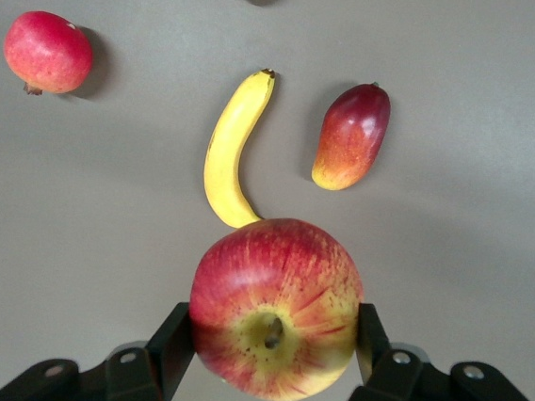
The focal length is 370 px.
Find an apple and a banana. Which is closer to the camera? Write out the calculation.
Apple: at (277, 296), depth ≈ 12.8 cm
Banana: at (245, 107), depth ≈ 38.9 cm
Compare the depths: 12.8 < 38.9
Closer: apple
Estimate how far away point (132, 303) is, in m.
0.50
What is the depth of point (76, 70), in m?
0.38
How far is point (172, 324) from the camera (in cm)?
13.5
